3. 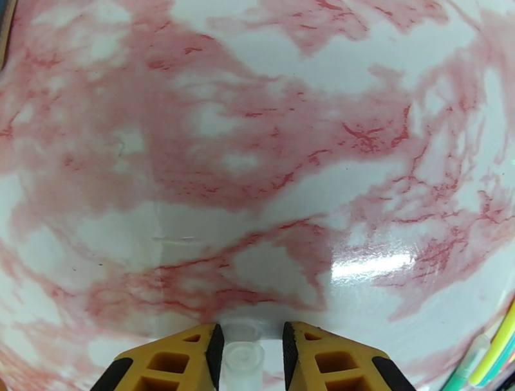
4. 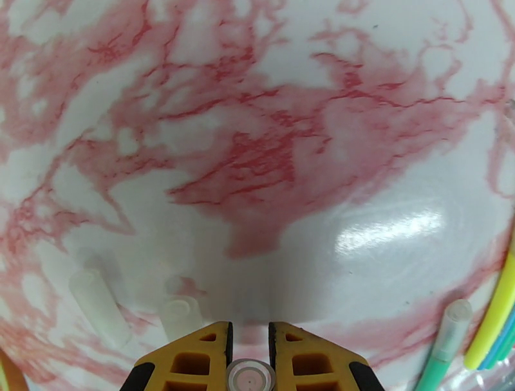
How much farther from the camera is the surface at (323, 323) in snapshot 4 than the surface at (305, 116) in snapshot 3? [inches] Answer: 1 in
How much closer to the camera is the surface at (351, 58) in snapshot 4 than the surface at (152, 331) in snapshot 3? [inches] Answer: 1 in
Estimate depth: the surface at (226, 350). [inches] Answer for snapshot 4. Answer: 3 in
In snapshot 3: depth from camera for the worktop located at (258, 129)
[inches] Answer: 3 in
